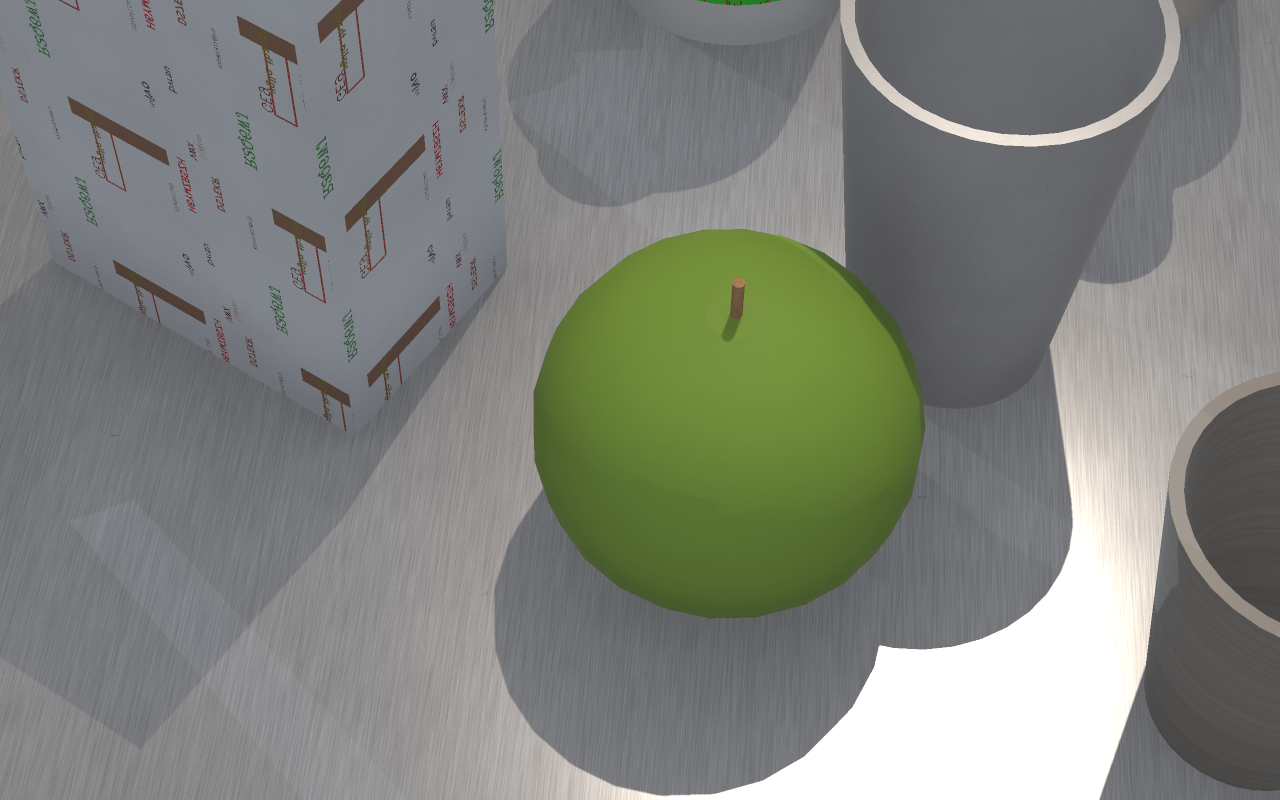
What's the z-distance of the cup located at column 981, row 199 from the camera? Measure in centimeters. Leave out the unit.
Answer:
47.1
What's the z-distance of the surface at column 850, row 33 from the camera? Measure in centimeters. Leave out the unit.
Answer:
47.1
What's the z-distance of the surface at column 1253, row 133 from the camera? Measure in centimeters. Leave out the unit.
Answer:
59.8
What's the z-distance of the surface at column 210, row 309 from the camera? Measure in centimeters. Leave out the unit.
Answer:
53.5
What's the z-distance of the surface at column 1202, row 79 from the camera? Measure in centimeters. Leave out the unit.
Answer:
60.9
